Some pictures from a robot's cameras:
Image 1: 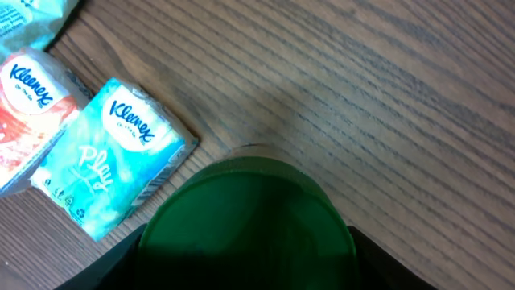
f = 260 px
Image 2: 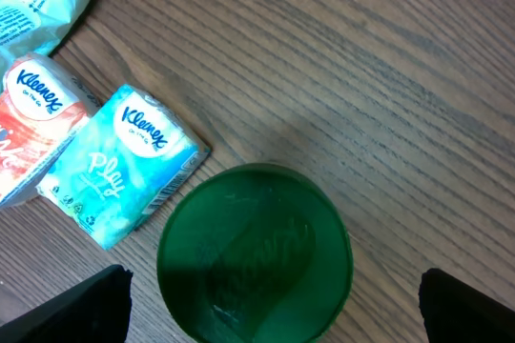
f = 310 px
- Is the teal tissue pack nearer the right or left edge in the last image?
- left
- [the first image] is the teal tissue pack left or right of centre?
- left
